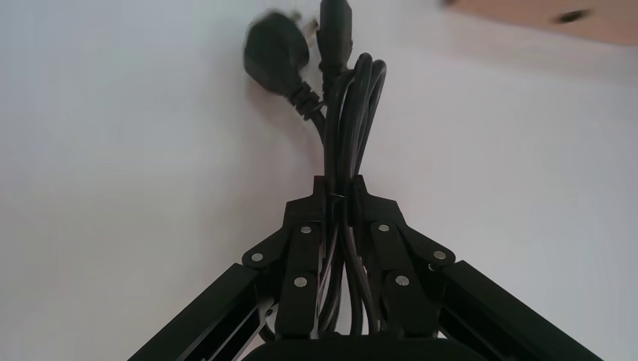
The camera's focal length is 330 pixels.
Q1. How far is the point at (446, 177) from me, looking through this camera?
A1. 0.215 m.

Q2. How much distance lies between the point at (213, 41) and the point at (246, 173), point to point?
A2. 0.079 m.

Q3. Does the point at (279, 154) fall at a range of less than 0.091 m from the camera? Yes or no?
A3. No.

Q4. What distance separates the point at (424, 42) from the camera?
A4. 0.211 m.

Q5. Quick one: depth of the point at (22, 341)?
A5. 0.158 m.

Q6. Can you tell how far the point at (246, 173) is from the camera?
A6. 0.195 m.

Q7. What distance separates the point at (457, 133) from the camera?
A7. 0.219 m.

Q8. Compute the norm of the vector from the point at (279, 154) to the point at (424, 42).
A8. 0.119 m.

